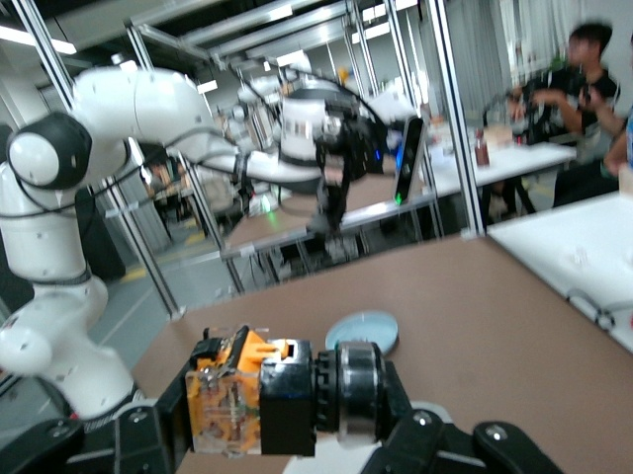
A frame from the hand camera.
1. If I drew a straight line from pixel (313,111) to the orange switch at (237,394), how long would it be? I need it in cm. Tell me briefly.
Straight-line distance, pixel (313,111) to the orange switch at (237,394): 43.6 centimeters.
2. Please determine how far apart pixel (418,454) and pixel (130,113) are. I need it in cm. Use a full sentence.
Measured in 3D, the distance from pixel (418,454) to pixel (130,113) is 62.4 centimeters.
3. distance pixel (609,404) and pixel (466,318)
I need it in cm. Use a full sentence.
distance from pixel (609,404) to pixel (466,318) is roughly 33.6 centimeters
